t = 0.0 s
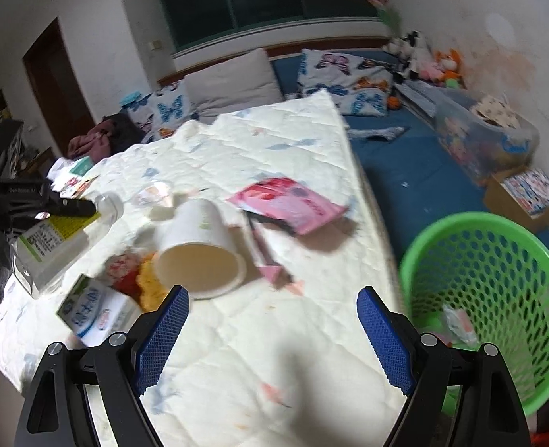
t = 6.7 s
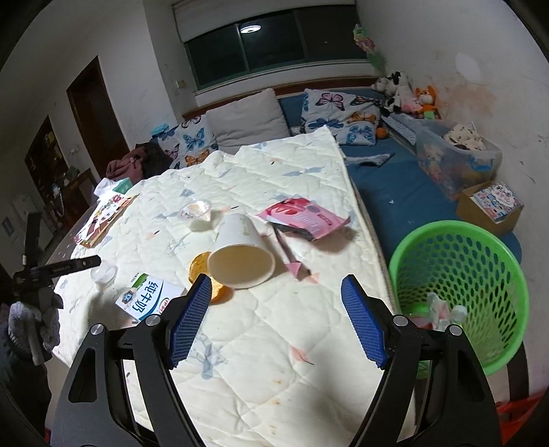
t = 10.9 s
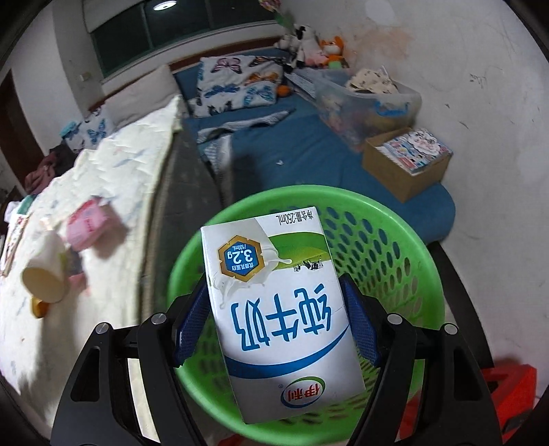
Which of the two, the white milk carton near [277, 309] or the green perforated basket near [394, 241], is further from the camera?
green perforated basket
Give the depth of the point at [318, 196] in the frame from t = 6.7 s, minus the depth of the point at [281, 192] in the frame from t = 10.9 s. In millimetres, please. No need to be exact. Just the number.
112
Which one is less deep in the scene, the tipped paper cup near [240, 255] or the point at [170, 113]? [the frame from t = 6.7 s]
tipped paper cup near [240, 255]
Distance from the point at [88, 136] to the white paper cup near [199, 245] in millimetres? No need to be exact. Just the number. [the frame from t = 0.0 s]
1955
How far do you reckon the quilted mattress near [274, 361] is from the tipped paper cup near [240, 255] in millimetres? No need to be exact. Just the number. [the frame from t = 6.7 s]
118
